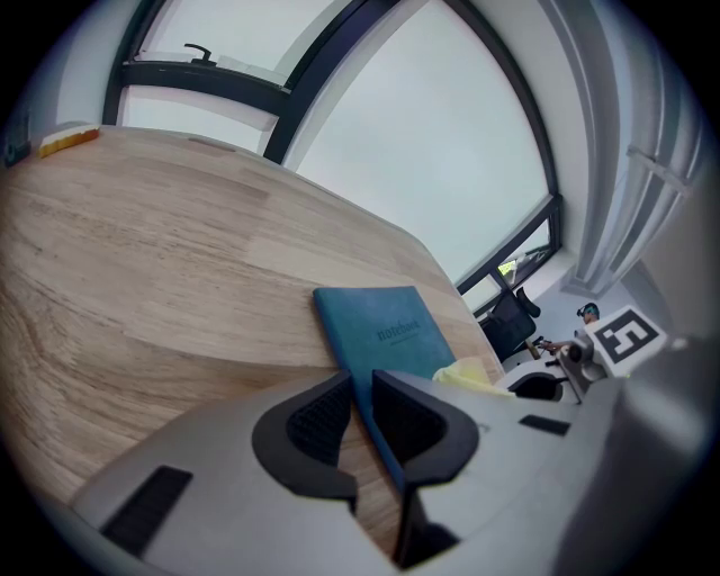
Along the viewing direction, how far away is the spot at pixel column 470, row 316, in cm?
about 37.5 cm

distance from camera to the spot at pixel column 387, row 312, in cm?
about 16.7 cm

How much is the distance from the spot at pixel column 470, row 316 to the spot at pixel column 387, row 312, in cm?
about 32.8 cm

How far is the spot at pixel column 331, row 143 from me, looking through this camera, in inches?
about 22.7 in

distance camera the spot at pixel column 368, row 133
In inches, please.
about 22.3 in

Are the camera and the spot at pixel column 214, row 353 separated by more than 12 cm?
no

